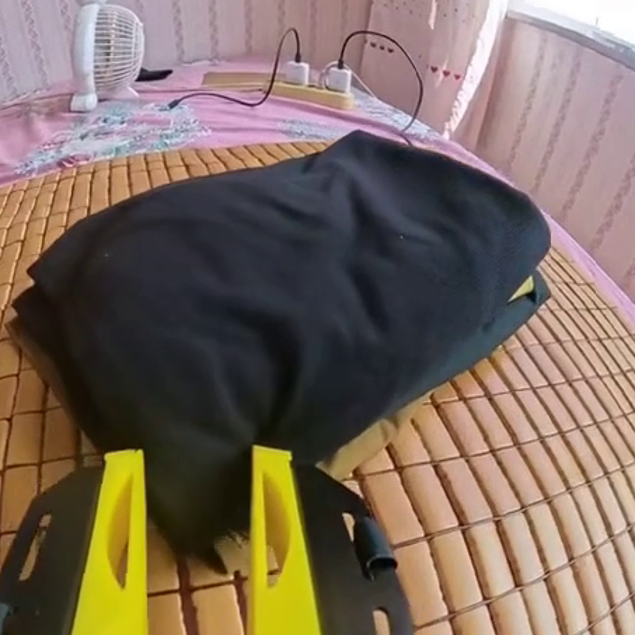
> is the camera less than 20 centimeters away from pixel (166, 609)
Yes.
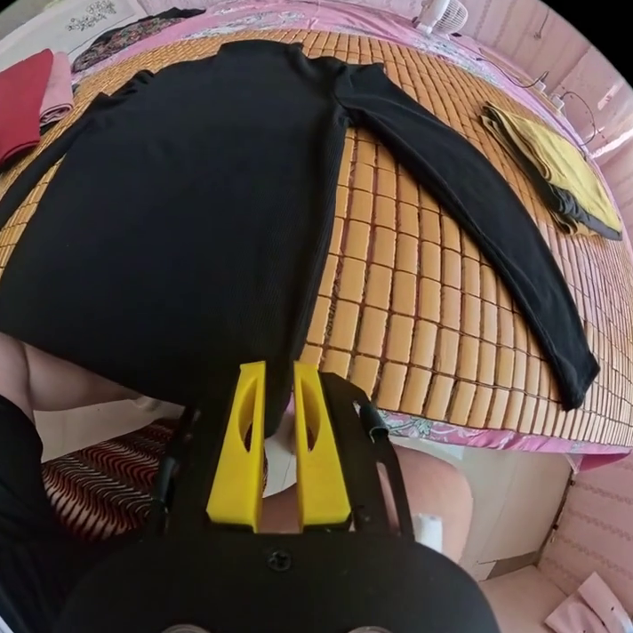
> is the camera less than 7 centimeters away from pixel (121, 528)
No.
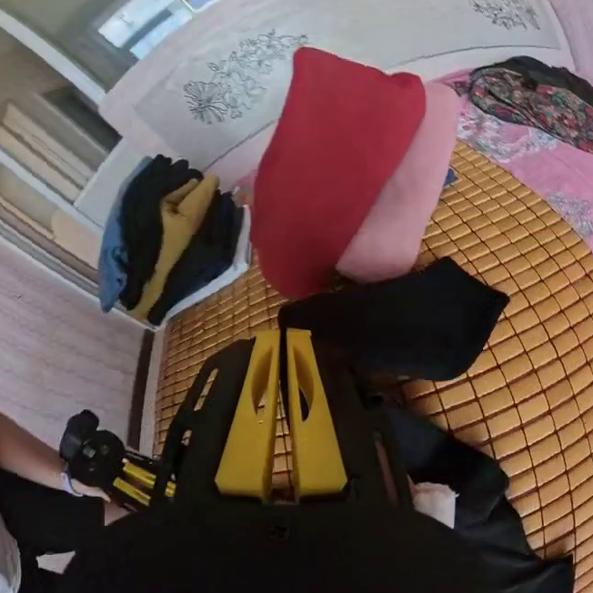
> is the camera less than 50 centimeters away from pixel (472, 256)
Yes.
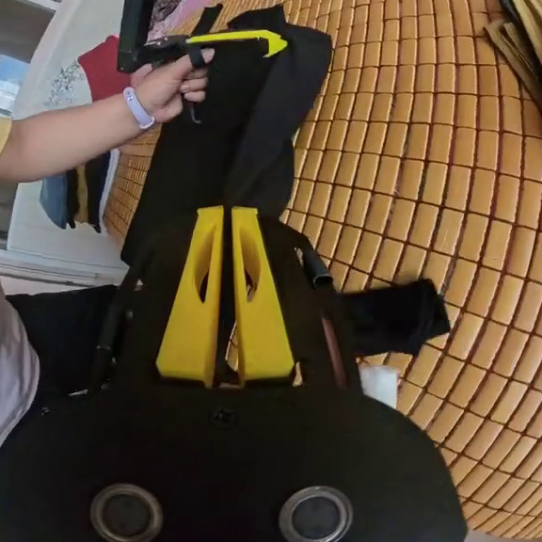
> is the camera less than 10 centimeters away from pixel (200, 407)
Yes.
